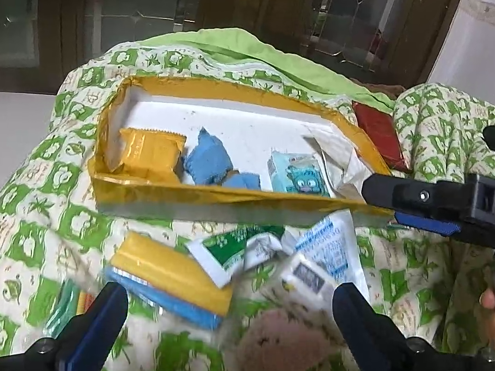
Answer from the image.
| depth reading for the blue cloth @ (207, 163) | 235 mm |
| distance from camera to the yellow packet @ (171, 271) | 175 mm |
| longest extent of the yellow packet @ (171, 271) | 80 mm |
